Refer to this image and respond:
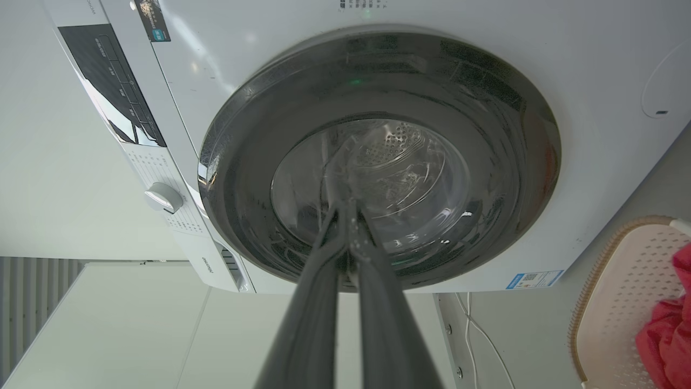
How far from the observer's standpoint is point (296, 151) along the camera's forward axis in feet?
1.212

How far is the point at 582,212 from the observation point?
0.480 metres

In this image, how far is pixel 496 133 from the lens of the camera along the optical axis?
318 millimetres

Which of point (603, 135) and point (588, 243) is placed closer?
point (603, 135)

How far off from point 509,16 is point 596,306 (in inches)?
18.21

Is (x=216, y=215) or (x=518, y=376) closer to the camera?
(x=216, y=215)

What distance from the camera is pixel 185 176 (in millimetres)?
417

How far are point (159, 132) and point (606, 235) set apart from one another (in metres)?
0.823

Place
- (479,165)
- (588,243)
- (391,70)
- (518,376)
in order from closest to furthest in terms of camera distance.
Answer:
(391,70)
(479,165)
(588,243)
(518,376)

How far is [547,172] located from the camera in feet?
1.166

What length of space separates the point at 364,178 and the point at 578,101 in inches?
12.31

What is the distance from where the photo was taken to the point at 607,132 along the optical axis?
1.234 feet

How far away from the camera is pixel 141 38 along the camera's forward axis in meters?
0.294

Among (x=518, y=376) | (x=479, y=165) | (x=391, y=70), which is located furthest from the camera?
(x=518, y=376)

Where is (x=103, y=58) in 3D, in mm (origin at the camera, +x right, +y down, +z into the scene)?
(-289, -160, 312)

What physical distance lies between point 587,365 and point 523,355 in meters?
0.456

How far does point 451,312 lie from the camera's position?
52.68 inches

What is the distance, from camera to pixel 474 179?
38.3cm

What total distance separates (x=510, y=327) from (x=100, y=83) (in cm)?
117.8

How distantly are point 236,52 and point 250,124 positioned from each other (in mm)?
81

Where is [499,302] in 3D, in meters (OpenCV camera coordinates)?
(0.557, 0.395, 0.926)

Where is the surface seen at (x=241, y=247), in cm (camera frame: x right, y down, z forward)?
(-17.1, 9.5, 44.9)

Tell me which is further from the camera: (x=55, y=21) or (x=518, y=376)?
(x=518, y=376)
